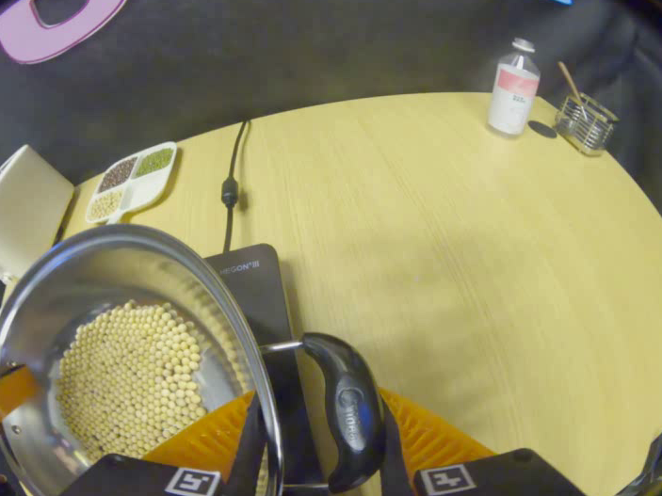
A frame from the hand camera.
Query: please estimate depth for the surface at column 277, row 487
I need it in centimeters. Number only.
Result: 8.7
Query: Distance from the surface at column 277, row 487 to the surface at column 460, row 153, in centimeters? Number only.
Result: 43.2
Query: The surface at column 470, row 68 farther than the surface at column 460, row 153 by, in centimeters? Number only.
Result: 6.1
